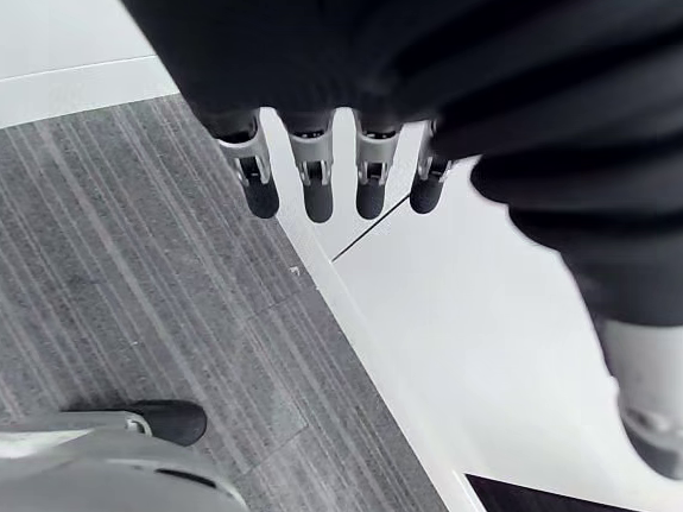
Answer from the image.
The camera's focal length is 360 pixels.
Operator: Next: pixel (473, 476) or pixel (136, 511), which is closer to the camera? Reply in plain English.
Robot: Pixel (136, 511) sits closer.
Operator: Guess how far pixel (223, 42) is from the lens. Measure in centimetres. A rough figure will do. Reply in plain English.
Robot: 7 cm.
Operator: How far is pixel (204, 114) from me, looking through this camera? Measure in centimetres. A rough figure will do. Reply in plain English.
Robot: 10 cm from the camera.
Operator: Need to know how much deeper pixel (450, 340) is than pixel (258, 89). Measure in centimetres. A rough figure will do. Reply in plain English.
Robot: 39 cm more distance.
Operator: Depth to pixel (277, 463), please. Measure in centimetres. A rough figure will do. Reply in plain English.
Robot: Around 61 cm.
